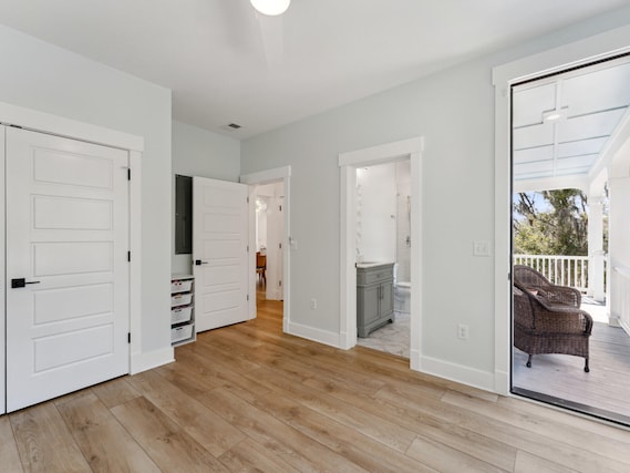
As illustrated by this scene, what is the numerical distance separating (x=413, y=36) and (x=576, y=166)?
17.5 ft

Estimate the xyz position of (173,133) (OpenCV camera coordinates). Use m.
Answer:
(-1.83, -1.33, 3.87)

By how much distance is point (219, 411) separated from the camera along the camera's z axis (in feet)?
7.02

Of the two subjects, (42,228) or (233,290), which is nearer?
(42,228)

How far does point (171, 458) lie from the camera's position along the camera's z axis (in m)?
1.69

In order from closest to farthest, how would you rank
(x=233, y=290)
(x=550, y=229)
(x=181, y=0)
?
1. (x=181, y=0)
2. (x=233, y=290)
3. (x=550, y=229)

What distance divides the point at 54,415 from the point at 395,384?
2.56 meters

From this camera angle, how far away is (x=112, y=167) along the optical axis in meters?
2.68

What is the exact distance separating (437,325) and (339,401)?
1118 mm

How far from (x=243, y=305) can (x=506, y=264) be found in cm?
340

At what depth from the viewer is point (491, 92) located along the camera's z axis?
239 cm

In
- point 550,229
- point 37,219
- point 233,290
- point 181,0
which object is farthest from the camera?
point 550,229

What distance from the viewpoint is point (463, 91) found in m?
2.53

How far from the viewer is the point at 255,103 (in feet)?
11.0

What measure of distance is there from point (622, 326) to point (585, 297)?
85.4 inches

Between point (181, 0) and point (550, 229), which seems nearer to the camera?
point (181, 0)

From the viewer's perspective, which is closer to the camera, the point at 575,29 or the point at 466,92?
the point at 575,29

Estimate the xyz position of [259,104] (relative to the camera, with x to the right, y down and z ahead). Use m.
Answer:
(-0.62, -1.50, 3.39)

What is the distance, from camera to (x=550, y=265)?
236 inches

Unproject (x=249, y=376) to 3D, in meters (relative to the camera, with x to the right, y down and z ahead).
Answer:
(-0.58, 1.26, 2.69)

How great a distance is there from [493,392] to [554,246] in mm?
5344

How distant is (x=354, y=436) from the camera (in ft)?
6.08

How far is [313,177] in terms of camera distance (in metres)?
3.66
